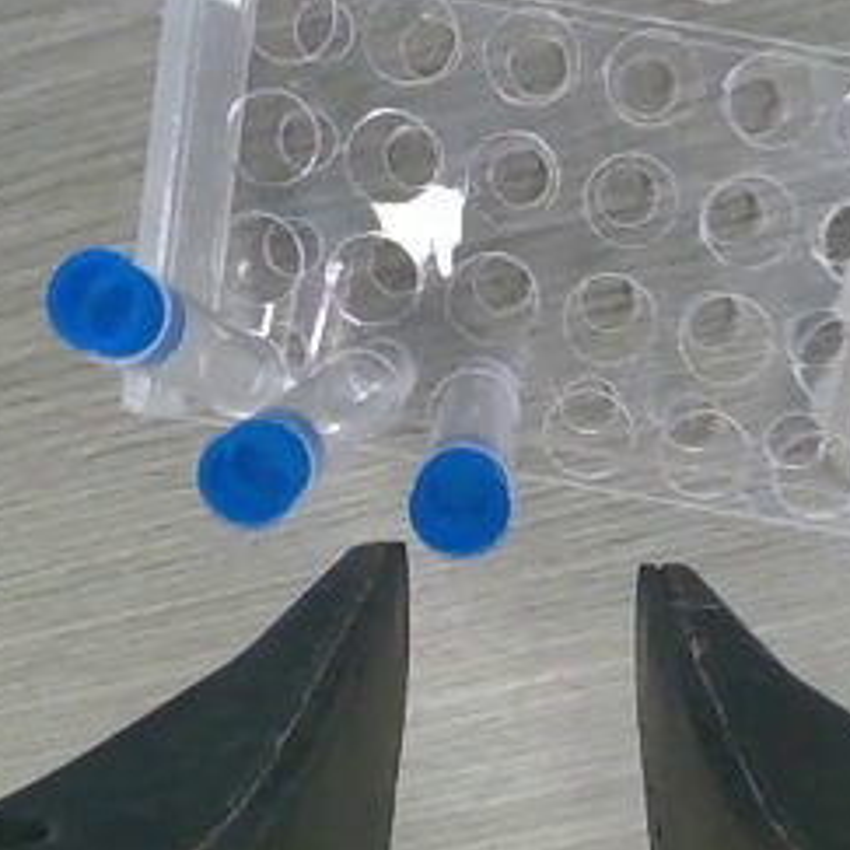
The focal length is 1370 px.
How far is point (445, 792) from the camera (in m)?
0.270
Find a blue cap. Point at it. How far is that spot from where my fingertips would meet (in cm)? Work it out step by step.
Where the fingertips would meet: pixel (514, 598), depth ≈ 14.9 cm
Blue cap: pixel (459, 494), depth ≈ 16.9 cm
Ahead = object depth - fingertip depth = 16.9 - 14.9 = 2.0 cm
Right of the fingertips ≈ -0.7 cm
Down from the fingertips ≈ -1.0 cm
Total distance = sqrt(ahead^2 + right^2 + down^2) = sqrt(2.0^2 + (-0.7)^2 + (-1.0)^2) = 2.3 cm
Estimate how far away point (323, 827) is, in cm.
9.7
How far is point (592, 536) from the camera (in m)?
0.259
